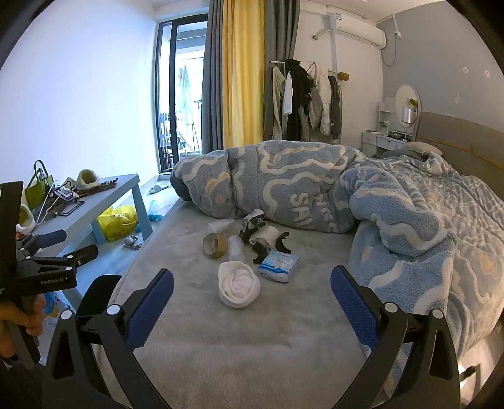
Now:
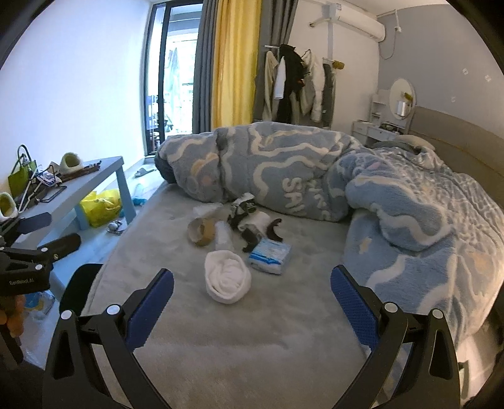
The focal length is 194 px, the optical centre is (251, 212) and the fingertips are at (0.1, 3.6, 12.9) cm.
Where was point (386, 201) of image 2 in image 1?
[384, 211]
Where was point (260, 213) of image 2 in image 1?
[269, 227]
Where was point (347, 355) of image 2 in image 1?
[349, 356]
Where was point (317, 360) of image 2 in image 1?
[319, 359]
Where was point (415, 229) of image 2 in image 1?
[412, 235]
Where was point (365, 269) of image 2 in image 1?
[366, 275]
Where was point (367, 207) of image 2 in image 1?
[368, 218]
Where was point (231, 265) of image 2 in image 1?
[242, 274]
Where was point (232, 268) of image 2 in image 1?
[243, 276]
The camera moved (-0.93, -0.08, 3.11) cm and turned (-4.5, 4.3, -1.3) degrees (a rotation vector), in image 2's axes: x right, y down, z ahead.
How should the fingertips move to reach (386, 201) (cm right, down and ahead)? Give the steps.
In image 1: (384, 211)
Lens distortion: large, but it mostly cancels out here
With the camera's turn undone = (384, 211) rotated by (4.5, -4.3, 1.3) degrees = (364, 199)
Parallax in x = 364 - 386 = -22 px
Pixels from centre = 364 - 251 = 113 px
Depth = (focal length * move right - pixels from centre * move ahead) / parallax = (194 * (-0.93) - 113 * 3.11) / (-22) = (-180.42 - 351.43) / (-22) = -531.85 / (-22) = 24.2 cm
Right of the camera ≈ 20.6 cm
Down from the camera ≈ -1.7 cm
Offset = (right, down, depth) - fingertips = (20.6, -1.7, 24.2) - (0.1, 3.6, 12.9) = (20.5, -5.3, 11.3) cm
Would the fingertips close on that exact spot? no
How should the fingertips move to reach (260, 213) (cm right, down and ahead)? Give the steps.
In image 1: (269, 227)
Lens distortion: small
With the camera's turn undone = (269, 227) rotated by (4.5, -4.3, 1.3) degrees = (254, 212)
Parallax in x = 254 - 260 = -6 px, too small to triangulate
Estimated depth ≈ 37.4 cm
Right of the camera = (x - centre x) * depth / focal length = (260 - 251) * 37.4 / 194 = 1.7 cm
Down from the camera = (y - centre y) * depth / focal length = (213 - 212) * 37.4 / 194 = 0.2 cm
Offset = (right, down, depth) - fingertips = (1.7, 0.2, 37.4) - (0.1, 3.6, 12.9) = (1.6, -3.4, 24.5) cm
Would the fingertips close on that exact spot? no
